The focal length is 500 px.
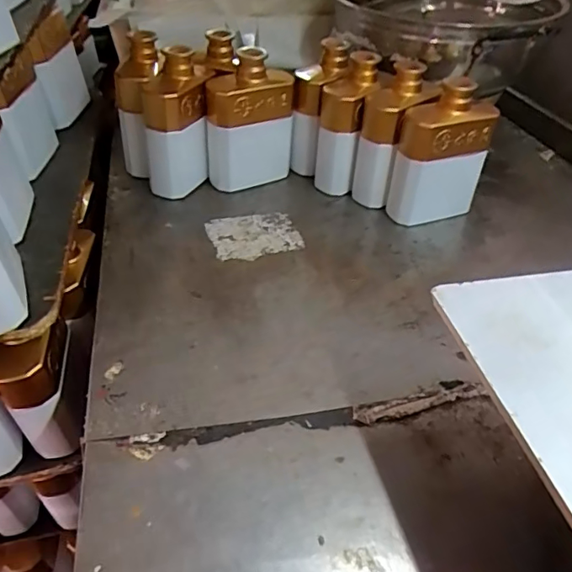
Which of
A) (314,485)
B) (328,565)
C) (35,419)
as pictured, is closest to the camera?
(328,565)

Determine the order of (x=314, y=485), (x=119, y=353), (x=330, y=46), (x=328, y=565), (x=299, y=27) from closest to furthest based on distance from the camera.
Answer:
(x=328, y=565), (x=314, y=485), (x=119, y=353), (x=330, y=46), (x=299, y=27)

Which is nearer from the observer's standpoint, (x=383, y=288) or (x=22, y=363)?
(x=22, y=363)

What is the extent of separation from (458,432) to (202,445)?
8.10 inches

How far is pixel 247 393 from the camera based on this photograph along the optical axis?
43.1 centimetres

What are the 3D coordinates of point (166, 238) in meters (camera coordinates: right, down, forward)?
(-0.143, -0.057, 0.599)

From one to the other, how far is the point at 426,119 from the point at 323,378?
1.010ft

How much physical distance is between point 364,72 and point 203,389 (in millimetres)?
412

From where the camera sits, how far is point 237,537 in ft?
1.103

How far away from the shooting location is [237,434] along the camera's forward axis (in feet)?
1.320

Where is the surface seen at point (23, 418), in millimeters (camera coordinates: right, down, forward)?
(-260, 131, 498)

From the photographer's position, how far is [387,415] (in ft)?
1.383

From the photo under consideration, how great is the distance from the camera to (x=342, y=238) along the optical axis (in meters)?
0.608

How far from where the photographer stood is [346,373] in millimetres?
448

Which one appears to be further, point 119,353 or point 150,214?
point 150,214

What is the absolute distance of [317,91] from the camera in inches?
24.69

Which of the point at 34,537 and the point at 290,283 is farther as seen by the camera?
the point at 34,537

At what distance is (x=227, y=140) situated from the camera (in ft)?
2.106

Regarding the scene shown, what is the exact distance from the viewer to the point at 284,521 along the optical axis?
1.136 ft

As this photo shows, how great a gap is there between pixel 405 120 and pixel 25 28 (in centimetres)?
58.6

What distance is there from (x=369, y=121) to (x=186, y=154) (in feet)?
0.797

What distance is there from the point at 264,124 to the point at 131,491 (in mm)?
458

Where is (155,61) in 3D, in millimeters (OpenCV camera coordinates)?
(-178, -305, 684)
